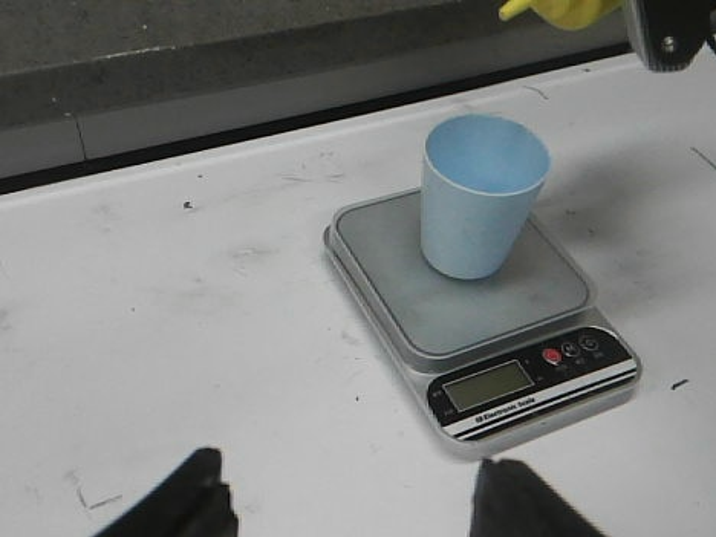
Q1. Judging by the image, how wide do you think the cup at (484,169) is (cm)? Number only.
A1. 6.9

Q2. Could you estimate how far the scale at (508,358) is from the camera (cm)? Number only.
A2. 46.9

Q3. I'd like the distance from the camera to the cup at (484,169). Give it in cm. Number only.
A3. 47.7

